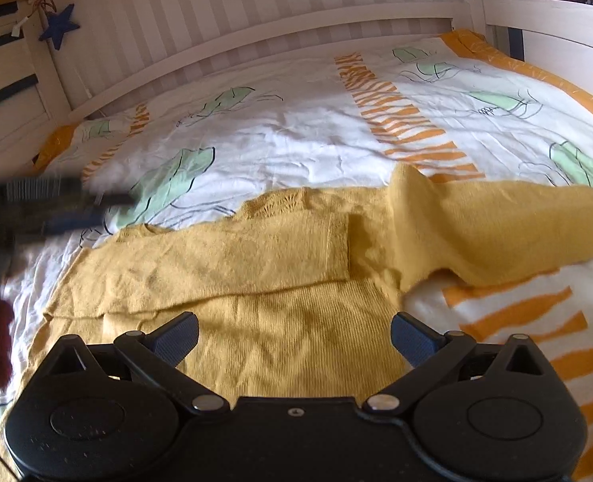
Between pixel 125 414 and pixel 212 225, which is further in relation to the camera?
pixel 212 225

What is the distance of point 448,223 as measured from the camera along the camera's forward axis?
0.213 meters

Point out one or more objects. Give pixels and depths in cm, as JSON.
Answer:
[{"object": "mustard-yellow knitted sweater", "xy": [278, 336], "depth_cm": 18.6}, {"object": "white slatted bed rail", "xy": [254, 37], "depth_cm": 93.3}, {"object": "bed cover", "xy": [314, 137], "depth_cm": 44.2}]

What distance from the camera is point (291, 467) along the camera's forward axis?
40 millimetres

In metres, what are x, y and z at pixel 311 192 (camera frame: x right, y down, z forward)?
(0.016, -0.051, 0.314)

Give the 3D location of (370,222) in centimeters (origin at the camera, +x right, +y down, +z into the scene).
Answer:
(6.5, -1.6, 25.4)

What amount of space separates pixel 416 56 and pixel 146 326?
0.997 meters

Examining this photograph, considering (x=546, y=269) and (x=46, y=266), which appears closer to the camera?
(x=546, y=269)

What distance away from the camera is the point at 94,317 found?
0.842 ft

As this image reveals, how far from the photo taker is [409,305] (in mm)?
181

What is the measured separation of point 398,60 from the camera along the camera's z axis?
30.78 inches

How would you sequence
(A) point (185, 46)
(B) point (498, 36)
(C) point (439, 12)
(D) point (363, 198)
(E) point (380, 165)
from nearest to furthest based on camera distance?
1. (D) point (363, 198)
2. (E) point (380, 165)
3. (B) point (498, 36)
4. (C) point (439, 12)
5. (A) point (185, 46)

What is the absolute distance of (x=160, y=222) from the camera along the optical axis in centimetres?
38.1

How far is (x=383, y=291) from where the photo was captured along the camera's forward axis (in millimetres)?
194

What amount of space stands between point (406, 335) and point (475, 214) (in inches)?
6.39

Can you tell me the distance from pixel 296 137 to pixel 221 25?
0.891 meters

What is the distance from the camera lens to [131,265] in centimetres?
29.7

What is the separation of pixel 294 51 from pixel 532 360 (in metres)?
1.188
